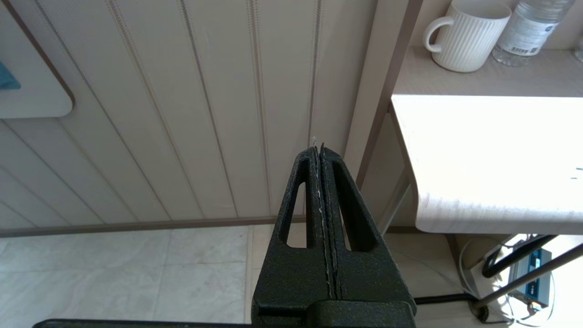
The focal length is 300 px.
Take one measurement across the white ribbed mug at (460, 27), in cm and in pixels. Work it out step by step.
Real span ≈ 10.0 cm
Opposite edges: (441, 17), (492, 46)
Apparent span = √((492 − 441)² + (46 − 17)²) = 59 px
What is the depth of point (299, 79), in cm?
68.2
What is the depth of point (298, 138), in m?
0.829
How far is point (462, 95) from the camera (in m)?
0.487
